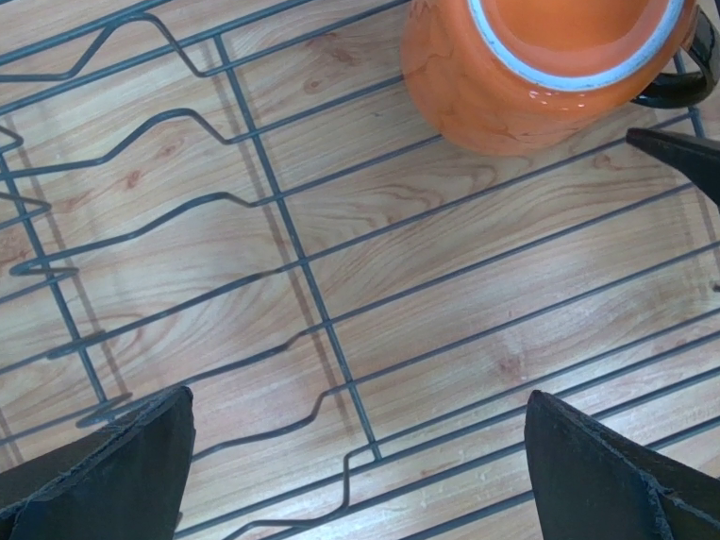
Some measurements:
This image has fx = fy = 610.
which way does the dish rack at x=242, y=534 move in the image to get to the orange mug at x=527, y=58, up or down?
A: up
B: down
A

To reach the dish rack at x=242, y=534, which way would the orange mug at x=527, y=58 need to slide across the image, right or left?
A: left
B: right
A

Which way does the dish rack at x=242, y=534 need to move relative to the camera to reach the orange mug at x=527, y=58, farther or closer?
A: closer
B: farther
A

